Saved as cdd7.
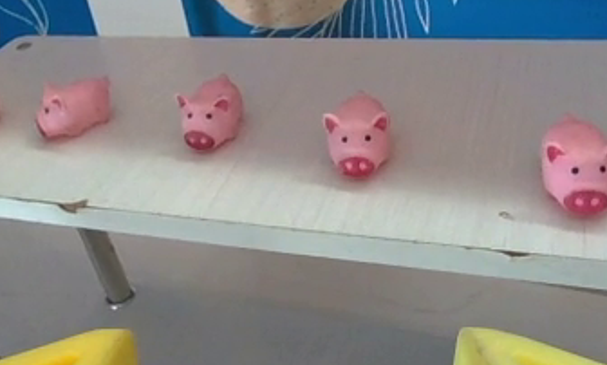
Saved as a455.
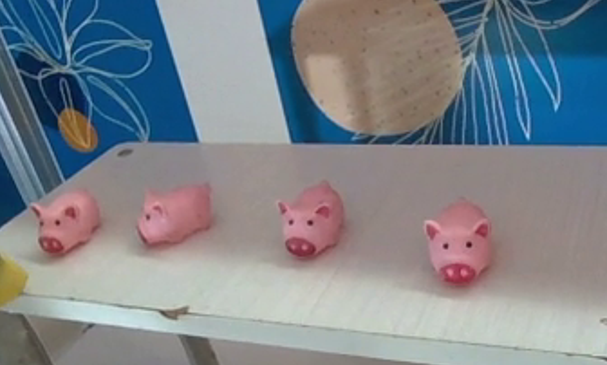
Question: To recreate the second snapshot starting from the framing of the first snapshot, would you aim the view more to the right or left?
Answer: left

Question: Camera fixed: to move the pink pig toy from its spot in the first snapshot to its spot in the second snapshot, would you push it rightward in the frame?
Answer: yes

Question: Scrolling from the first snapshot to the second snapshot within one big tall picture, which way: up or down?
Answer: up

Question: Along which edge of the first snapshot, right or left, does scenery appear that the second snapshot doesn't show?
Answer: right

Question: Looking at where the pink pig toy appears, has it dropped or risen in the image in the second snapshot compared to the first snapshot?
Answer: dropped

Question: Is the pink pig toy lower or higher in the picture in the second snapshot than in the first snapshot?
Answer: lower

